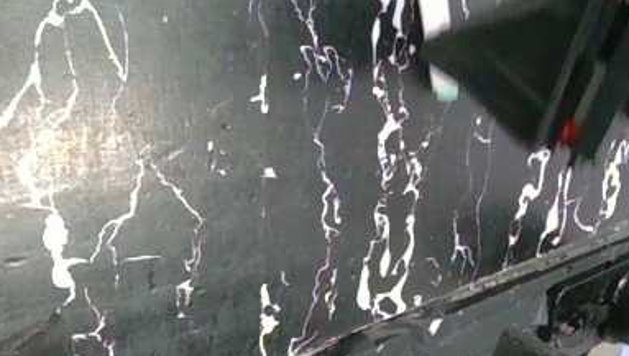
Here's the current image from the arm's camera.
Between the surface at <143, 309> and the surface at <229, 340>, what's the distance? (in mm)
50
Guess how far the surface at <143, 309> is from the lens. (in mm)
282
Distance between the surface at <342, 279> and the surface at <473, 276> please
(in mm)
117
